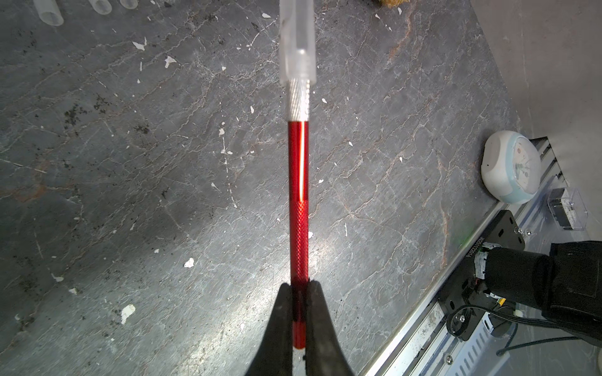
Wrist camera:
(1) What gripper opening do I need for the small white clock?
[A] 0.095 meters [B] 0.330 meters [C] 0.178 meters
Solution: [A] 0.095 meters
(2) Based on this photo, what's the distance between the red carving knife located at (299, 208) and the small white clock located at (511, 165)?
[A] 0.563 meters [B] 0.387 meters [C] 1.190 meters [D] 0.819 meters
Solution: [B] 0.387 meters
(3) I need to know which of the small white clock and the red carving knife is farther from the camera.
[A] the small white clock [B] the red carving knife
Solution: [A] the small white clock
